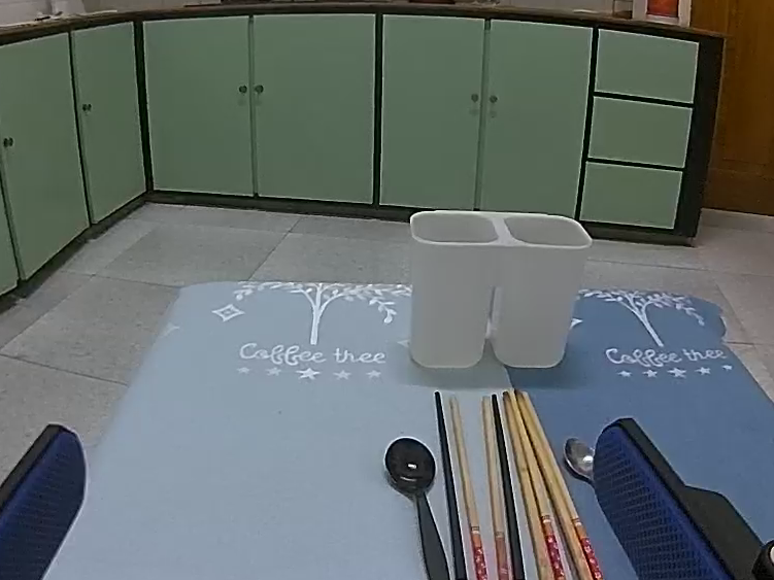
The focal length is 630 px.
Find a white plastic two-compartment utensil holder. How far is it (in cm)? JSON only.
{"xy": [502, 275], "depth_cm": 51.2}
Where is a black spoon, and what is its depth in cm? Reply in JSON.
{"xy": [410, 467], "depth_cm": 41.3}
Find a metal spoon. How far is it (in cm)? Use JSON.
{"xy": [576, 452], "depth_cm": 42.4}
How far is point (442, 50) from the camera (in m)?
2.030
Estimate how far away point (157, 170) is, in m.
2.467
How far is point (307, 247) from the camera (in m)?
2.096
